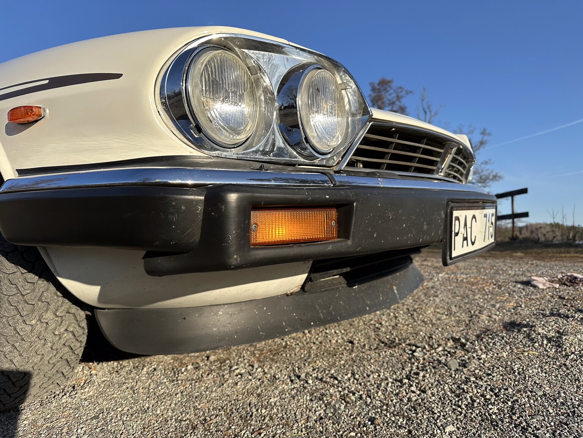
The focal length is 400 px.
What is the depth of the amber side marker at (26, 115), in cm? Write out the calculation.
Opposite edges: (7, 114), (45, 114)
Real span across the line of sight ≈ 6.8 cm
Span in pixels = 45 - 7 = 38 px
Depth = focal length × real span / span in pixels = 400 × 6.8 / 38 = 71.6 cm
